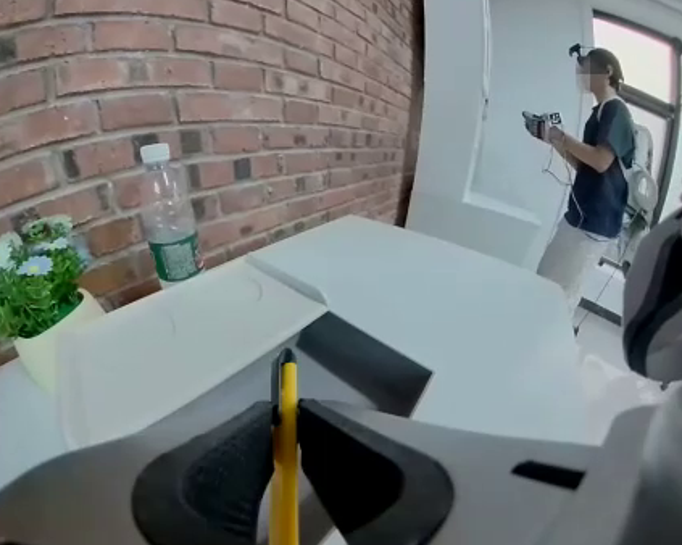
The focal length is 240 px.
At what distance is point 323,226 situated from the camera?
0.67 m

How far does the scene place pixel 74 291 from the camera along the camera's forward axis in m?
0.18

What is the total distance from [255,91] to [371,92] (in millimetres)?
506

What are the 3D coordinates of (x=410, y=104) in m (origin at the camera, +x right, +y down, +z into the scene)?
(0.357, -0.779, 1.037)

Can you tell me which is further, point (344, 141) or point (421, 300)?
point (344, 141)

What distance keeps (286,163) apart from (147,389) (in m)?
0.52

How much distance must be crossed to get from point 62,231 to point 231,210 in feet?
0.98

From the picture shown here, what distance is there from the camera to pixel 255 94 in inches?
15.34

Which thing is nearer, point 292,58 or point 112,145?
point 112,145

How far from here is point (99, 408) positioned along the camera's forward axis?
0.10 meters

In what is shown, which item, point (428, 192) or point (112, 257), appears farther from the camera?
point (428, 192)

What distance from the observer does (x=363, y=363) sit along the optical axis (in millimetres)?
236

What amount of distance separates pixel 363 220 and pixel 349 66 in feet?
1.50

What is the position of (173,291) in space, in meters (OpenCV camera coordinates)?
(-0.180, 0.020, 0.223)

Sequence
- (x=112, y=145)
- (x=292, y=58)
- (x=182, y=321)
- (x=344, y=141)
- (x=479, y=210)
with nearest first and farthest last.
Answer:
(x=182, y=321) < (x=112, y=145) < (x=292, y=58) < (x=344, y=141) < (x=479, y=210)

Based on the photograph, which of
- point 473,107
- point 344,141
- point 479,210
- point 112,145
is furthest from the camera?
point 479,210

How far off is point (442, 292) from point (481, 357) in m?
0.14

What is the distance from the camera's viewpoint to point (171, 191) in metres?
0.23

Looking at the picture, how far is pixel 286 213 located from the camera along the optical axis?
1.902ft

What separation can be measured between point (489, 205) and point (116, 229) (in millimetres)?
1347

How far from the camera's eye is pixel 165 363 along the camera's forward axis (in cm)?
15.0

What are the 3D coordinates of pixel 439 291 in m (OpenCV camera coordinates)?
(0.174, 0.032, 0.433)

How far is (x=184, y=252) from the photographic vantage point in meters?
0.25
